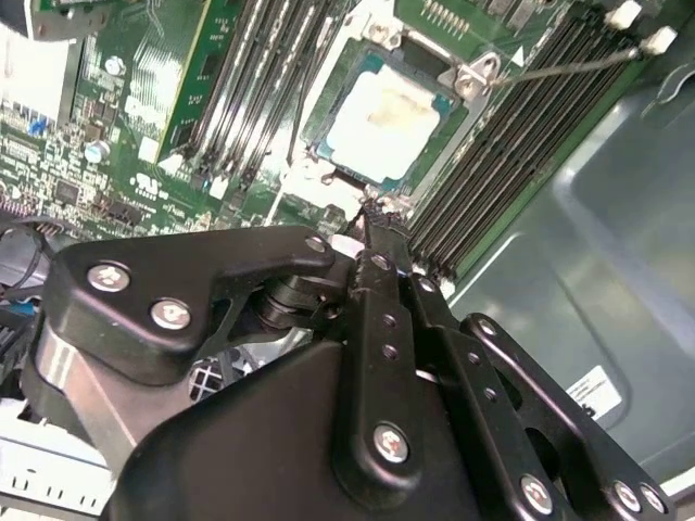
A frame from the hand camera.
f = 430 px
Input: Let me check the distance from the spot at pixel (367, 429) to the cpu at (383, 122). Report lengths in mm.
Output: They're about 163 millimeters apart.
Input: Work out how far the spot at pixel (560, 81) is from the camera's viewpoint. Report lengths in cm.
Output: It's 19.4 centimeters away.
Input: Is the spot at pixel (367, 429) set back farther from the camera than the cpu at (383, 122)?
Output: no
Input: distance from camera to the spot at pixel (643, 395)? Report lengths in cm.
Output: It's about 13.7 centimeters away.
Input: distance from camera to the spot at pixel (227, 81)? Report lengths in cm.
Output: Depth: 19.4 centimeters.
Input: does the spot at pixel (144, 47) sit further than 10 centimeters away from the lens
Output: yes
